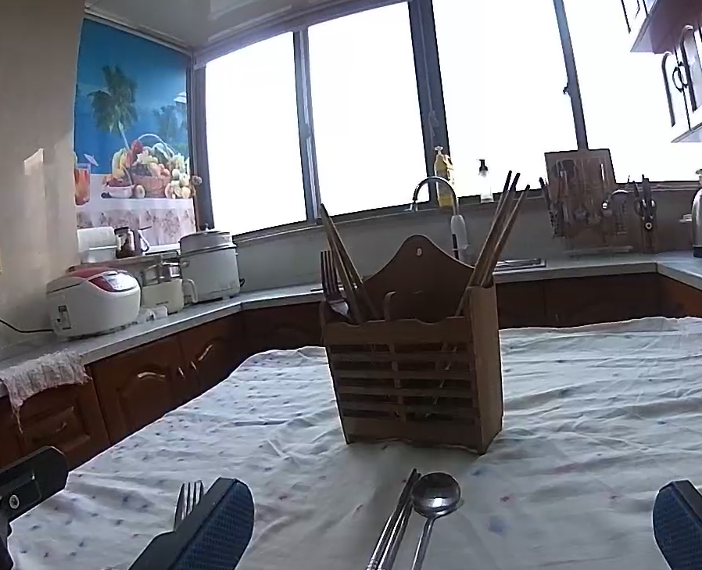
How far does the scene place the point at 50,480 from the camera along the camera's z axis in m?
0.157

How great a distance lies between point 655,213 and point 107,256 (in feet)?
7.027

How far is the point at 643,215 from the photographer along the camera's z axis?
1517mm

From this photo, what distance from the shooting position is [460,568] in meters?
0.227

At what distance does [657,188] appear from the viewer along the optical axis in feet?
5.443

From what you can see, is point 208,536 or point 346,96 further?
point 346,96

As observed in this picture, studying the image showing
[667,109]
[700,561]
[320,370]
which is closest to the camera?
[700,561]

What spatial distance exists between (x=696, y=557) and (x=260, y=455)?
41.4 cm

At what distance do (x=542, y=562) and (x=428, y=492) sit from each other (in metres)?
0.097

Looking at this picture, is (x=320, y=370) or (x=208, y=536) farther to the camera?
(x=320, y=370)

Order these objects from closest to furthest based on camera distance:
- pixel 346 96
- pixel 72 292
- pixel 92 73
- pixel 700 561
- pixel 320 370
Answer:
pixel 700 561 → pixel 320 370 → pixel 72 292 → pixel 92 73 → pixel 346 96

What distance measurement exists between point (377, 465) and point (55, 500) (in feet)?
1.084

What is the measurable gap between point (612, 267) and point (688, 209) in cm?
68.6

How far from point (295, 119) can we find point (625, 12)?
165.4cm

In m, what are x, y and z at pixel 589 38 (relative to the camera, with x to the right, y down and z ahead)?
(1.025, -1.186, 1.823)

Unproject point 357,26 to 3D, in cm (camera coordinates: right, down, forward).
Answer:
(-2.6, -133.4, 224.4)

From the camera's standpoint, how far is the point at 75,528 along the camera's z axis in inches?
12.72

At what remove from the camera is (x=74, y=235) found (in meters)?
1.675

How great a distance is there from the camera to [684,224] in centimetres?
155.3

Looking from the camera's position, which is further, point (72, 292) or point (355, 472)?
point (72, 292)

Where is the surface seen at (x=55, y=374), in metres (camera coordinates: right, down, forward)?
(-0.712, 0.181, 0.969)

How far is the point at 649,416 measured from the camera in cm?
35.5

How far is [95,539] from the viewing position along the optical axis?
30.5 cm
